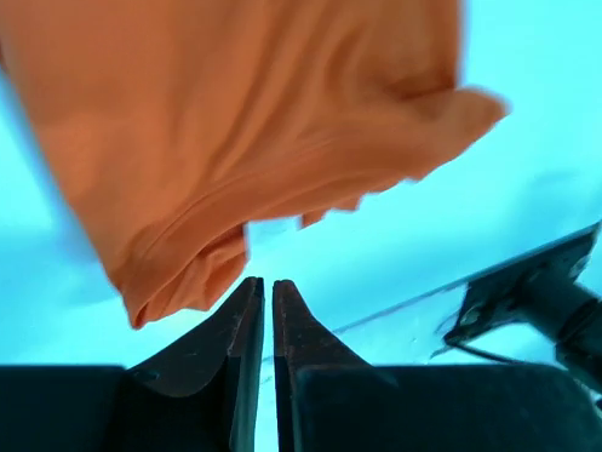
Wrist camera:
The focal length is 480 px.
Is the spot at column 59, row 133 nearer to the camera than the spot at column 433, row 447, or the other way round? the spot at column 433, row 447
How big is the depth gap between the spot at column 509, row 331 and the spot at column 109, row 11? 39.9 cm
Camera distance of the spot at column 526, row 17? 30.0 cm
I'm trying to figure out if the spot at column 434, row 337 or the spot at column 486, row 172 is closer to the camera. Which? the spot at column 486, row 172
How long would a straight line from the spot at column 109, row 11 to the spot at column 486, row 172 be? 29.4 cm
